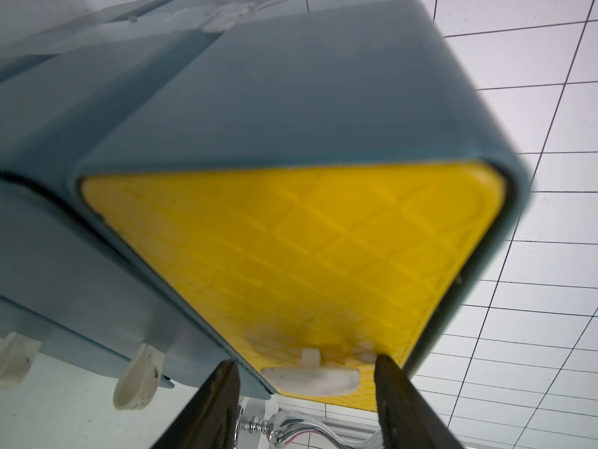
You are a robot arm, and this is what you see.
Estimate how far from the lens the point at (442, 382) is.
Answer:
About 58.2cm.
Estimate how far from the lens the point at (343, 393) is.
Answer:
About 9.0cm.
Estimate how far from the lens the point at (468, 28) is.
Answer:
About 29.3cm.
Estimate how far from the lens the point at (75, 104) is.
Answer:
About 6.5cm.
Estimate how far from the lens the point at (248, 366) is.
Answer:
About 11.7cm.
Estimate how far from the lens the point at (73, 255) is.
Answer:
About 6.2cm.
